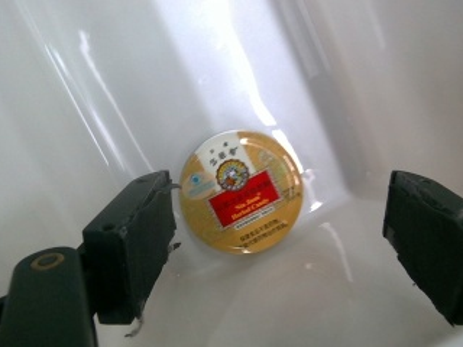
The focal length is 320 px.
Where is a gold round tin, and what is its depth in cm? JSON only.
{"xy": [240, 178], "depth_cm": 17.3}
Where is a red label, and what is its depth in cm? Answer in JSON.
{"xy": [235, 206], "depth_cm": 17.4}
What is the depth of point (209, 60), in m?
0.189
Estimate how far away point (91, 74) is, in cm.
18.1
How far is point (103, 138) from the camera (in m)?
0.185
